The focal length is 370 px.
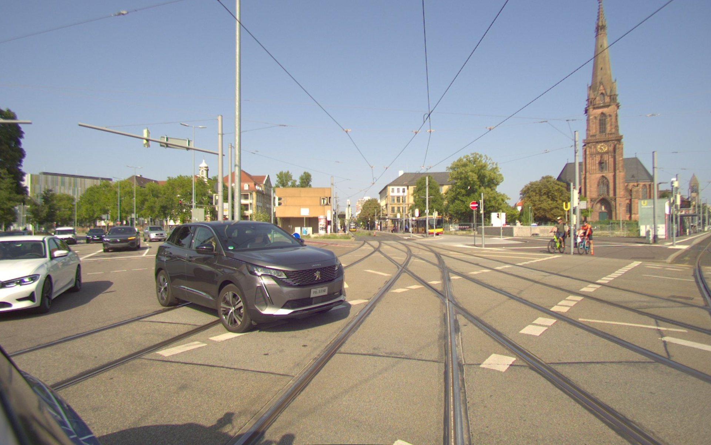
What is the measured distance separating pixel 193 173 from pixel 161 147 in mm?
22876

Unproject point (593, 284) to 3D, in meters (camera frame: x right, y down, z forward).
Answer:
(5.87, 1.49, 9.21)

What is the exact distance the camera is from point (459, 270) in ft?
41.9

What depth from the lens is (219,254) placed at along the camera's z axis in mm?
5574

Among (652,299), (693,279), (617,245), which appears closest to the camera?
(652,299)

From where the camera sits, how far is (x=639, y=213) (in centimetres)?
4147

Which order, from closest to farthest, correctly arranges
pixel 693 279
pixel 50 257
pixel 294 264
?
1. pixel 294 264
2. pixel 50 257
3. pixel 693 279

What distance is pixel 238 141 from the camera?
1266cm

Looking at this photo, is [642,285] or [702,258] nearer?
[642,285]

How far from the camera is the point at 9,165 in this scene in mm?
42472

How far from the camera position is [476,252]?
21538 millimetres

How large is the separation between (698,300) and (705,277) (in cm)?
493

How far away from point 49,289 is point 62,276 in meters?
1.12

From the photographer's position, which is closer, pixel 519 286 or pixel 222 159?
pixel 519 286

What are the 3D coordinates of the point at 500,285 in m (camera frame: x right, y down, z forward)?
(3.60, 1.53, 9.25)

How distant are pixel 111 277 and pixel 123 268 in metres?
3.38

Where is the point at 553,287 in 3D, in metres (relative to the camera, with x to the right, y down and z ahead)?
(4.69, 1.50, 8.83)

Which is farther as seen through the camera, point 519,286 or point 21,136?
point 21,136

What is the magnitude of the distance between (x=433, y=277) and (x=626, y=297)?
4.57 meters

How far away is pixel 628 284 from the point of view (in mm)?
9499

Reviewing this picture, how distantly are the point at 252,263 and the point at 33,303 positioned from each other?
186 inches

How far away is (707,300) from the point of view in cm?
731

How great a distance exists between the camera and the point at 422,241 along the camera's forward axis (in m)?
40.6
